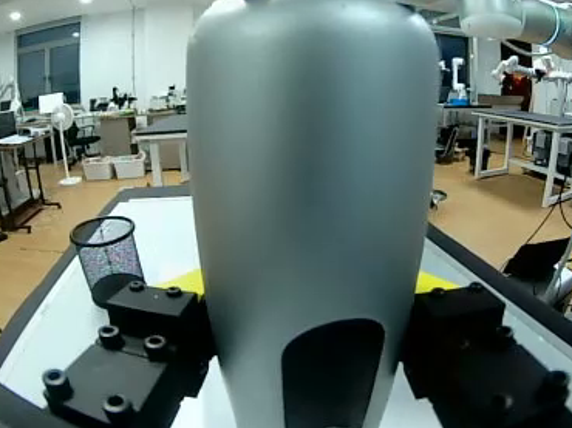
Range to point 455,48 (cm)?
Roughly 451.0cm.
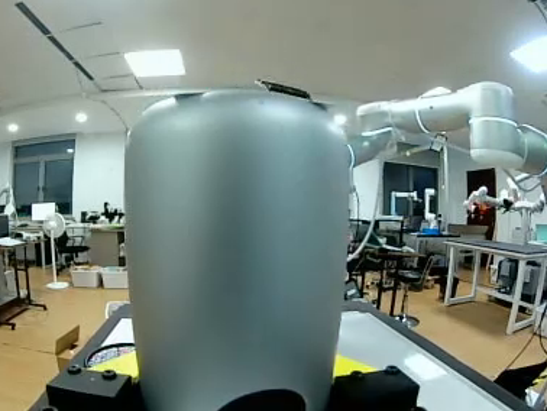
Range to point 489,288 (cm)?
Roughly 304.9cm.
